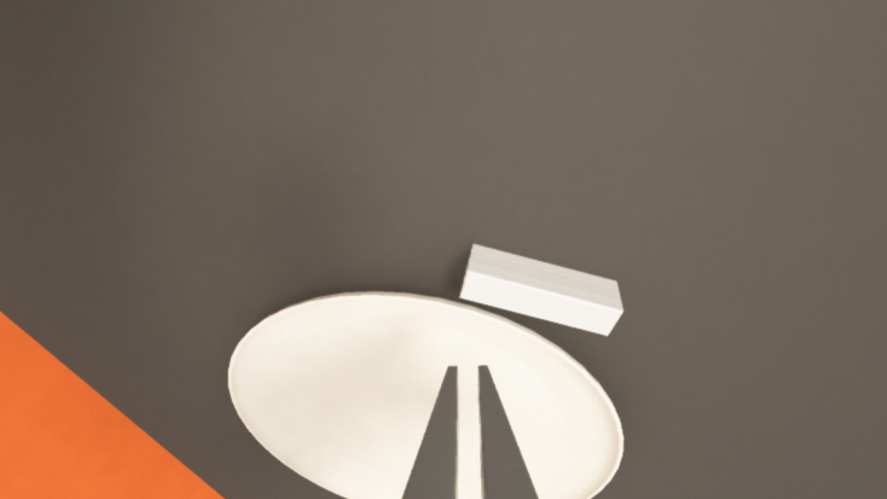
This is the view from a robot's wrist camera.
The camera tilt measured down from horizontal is 52 deg.
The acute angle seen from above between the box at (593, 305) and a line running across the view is 10 deg.
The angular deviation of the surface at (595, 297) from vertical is 1 deg.
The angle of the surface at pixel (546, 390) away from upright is 87 deg.
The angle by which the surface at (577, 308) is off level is 1 deg.
